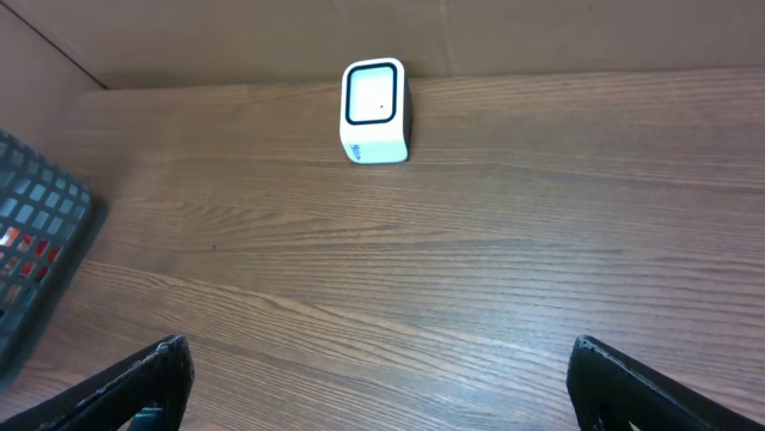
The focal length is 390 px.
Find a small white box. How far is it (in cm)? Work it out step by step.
Position in the image: (375, 107)
Edge pixels: (375, 59), (375, 163)
Apparent size = 163 - 59 = 104 px
Physical size: about 14.1 cm
Distance from the camera = focal length * physical size / apparent size = 390 * 14.1 / 104 = 52.9 cm
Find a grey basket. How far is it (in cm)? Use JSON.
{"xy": [46, 199], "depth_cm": 58.3}
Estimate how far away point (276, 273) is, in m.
0.535
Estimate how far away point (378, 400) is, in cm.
42.7
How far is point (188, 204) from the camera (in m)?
0.645
